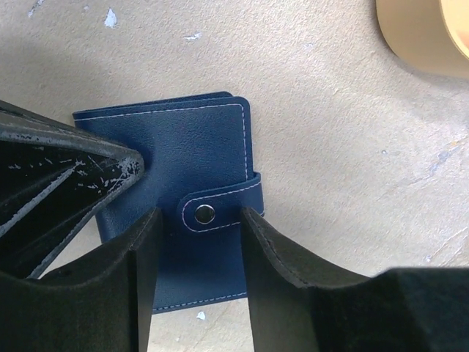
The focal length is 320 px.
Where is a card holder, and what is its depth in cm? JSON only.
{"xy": [188, 131], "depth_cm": 14.3}
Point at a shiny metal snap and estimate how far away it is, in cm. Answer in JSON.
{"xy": [206, 213], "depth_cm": 14.9}
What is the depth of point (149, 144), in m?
0.142
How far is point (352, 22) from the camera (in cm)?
15.0
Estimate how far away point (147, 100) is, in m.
0.150
